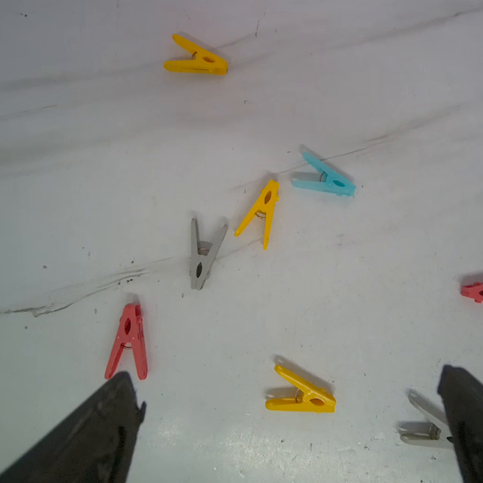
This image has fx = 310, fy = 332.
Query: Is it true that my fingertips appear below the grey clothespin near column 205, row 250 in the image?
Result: Yes.
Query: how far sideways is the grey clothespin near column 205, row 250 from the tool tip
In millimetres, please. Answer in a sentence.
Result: The lateral move that lines the hand up with the grey clothespin near column 205, row 250 is 62 mm left.
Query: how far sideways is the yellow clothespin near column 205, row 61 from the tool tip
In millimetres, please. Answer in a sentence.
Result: The lateral move that lines the hand up with the yellow clothespin near column 205, row 61 is 66 mm left.
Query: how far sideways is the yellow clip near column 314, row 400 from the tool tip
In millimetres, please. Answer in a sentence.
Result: The lateral move that lines the hand up with the yellow clip near column 314, row 400 is 29 mm right.
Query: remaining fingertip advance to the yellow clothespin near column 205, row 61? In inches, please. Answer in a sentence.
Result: The approach depth from the fingertips to the yellow clothespin near column 205, row 61 is about 9.7 in.
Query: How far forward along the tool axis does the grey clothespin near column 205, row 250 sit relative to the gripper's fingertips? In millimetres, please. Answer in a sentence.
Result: For the fingertips to be even with the grey clothespin near column 205, row 250, the arm must advance 161 mm.
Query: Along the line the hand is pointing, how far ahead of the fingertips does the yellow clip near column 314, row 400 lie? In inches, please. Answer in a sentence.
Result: Looking down the gripper's axis, the fingertips are behind the yellow clip near column 314, row 400 by 3.9 in.
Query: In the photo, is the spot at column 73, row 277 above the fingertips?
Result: Yes.
